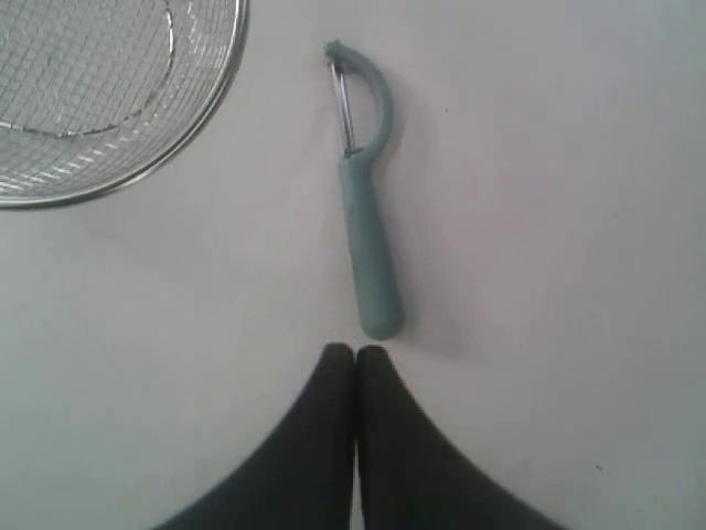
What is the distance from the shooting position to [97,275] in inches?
11.44

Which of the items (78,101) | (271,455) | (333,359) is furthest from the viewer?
(78,101)

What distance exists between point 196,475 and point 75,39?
23.9 cm

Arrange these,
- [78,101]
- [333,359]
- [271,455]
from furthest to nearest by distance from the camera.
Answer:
[78,101] > [333,359] > [271,455]

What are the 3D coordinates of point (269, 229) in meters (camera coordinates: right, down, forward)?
(-0.045, -0.007, 0.295)

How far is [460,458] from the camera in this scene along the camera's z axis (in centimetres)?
7.4

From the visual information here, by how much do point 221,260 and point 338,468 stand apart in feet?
0.763

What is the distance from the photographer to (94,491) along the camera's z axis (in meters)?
0.289

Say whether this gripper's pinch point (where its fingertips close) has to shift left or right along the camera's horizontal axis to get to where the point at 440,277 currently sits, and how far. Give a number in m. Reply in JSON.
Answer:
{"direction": "right", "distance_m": 0.049}

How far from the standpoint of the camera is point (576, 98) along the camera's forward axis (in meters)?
0.302

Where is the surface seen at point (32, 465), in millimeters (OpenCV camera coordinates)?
(-168, 118, 288)

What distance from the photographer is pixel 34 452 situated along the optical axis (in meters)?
0.288

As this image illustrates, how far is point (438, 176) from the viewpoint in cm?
29.9

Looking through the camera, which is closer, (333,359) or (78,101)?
(333,359)

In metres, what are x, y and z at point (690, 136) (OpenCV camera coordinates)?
(0.187, -0.058, 0.303)

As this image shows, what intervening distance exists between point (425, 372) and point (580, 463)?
97 millimetres

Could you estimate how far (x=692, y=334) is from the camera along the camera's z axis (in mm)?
300

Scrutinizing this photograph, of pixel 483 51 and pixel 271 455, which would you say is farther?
pixel 483 51

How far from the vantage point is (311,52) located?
29.9 cm

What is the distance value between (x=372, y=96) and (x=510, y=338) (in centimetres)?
15.2

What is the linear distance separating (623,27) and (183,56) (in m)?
0.241

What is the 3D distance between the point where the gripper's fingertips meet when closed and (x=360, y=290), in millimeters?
165

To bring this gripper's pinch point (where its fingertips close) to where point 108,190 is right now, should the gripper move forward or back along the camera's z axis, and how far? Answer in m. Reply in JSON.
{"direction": "forward", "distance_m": 0.113}

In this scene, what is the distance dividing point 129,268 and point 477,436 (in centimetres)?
20.7

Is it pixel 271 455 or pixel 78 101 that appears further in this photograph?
pixel 78 101

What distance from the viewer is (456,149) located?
0.299 metres

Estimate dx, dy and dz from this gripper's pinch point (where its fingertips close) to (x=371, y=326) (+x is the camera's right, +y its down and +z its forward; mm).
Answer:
(10, 12, 159)
